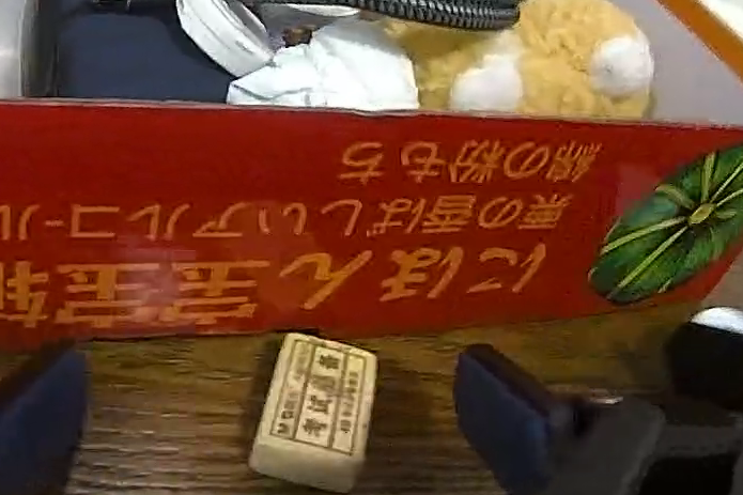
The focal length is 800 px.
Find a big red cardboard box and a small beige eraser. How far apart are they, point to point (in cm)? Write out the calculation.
Big red cardboard box: at (122, 217), depth ≈ 14.0 cm
Small beige eraser: at (316, 412), depth ≈ 15.6 cm
Difference across the image ≈ 5.4 cm
Depth difference = 15.6 - 14.0 = 1.6 cm
Total distance = √(difference across the image² + depth difference²) = √(5.4² + 1.6²) = 5.6 cm
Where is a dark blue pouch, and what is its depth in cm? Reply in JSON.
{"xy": [122, 46], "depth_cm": 19.2}
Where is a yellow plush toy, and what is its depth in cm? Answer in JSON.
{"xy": [539, 57], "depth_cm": 20.9}
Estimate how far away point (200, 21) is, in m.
0.192
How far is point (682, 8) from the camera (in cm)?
23.7
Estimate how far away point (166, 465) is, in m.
0.152
